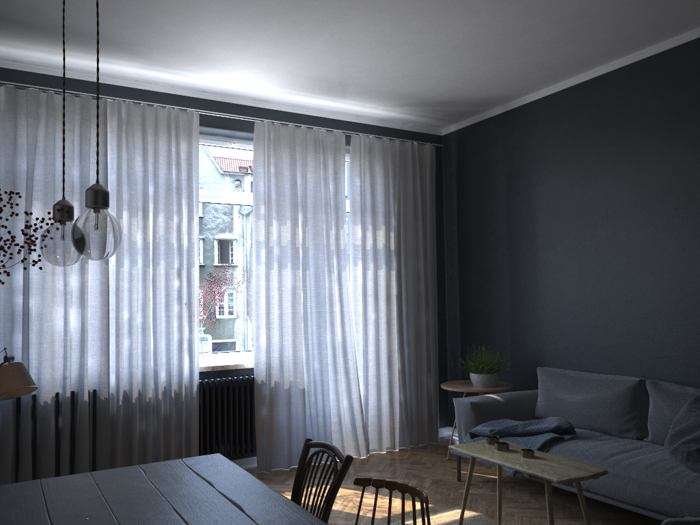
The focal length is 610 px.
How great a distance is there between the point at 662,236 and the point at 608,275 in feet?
1.62

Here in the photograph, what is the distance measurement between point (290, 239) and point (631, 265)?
2567 millimetres

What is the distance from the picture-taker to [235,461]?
15.7 ft

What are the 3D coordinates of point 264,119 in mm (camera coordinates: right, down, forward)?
(-688, -1221, 4864)

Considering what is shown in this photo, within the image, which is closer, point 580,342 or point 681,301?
point 681,301

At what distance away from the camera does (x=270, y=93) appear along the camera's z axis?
4890 millimetres

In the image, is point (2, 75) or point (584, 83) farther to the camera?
point (584, 83)

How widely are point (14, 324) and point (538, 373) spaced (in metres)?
3.66

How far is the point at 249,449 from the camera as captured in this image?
470 cm

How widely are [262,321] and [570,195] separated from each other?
259 centimetres

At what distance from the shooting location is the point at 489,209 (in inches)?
215

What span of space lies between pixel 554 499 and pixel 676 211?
2.04 meters

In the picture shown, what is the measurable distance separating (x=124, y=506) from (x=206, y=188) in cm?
353

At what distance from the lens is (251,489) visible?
6.39ft

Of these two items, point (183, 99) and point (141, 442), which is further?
point (183, 99)

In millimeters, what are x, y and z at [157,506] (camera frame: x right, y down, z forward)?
(-572, 696, 1801)

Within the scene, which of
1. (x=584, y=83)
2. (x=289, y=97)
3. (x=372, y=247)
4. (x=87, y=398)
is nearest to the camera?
(x=87, y=398)

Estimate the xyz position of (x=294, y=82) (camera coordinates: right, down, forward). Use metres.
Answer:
(-0.42, -1.45, 4.64)

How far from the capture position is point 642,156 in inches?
164

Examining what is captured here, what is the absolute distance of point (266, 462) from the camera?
4.71 metres

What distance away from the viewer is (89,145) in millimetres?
4184

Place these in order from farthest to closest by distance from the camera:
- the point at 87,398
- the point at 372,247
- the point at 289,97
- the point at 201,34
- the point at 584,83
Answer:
the point at 372,247 → the point at 289,97 → the point at 584,83 → the point at 87,398 → the point at 201,34

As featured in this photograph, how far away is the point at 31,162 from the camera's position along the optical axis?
4007 millimetres
